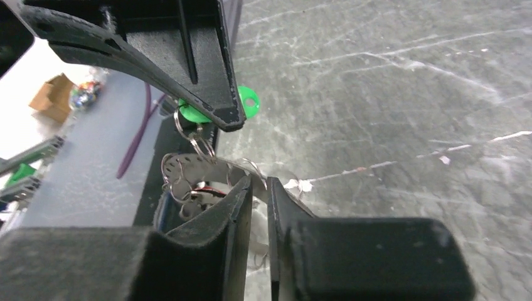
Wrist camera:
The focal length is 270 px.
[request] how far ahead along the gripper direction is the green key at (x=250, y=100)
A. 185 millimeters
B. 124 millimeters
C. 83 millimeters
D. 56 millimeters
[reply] D
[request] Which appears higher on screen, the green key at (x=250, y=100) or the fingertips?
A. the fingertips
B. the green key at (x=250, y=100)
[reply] B
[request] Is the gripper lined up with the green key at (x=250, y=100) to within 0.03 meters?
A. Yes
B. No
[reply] A
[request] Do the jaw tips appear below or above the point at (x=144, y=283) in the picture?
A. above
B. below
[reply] A
